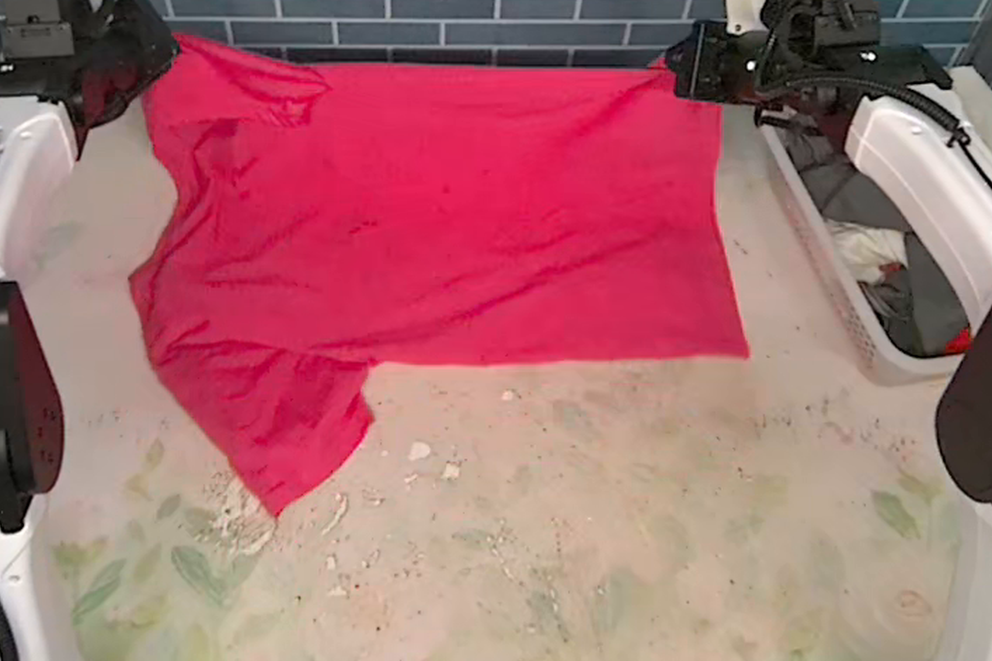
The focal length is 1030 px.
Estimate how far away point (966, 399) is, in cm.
56.6
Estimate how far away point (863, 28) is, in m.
0.735
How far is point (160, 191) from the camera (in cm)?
114.4
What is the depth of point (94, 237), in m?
1.096
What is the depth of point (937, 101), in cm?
66.2
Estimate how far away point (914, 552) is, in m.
0.894
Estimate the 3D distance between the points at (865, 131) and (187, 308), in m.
0.641
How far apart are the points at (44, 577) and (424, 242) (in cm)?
57.4
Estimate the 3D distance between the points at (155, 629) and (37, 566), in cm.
28.2
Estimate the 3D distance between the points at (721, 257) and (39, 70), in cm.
70.3
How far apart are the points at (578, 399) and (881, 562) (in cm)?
29.1
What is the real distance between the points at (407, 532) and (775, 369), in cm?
38.7
